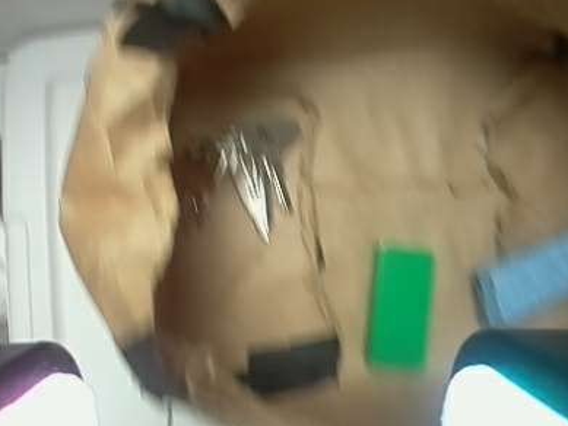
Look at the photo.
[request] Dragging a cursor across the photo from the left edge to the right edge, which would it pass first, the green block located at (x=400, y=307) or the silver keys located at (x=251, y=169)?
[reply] the silver keys
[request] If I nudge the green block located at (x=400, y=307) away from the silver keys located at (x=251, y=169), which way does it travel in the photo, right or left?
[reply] right
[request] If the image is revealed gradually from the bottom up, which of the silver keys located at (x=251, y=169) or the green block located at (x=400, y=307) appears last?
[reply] the silver keys
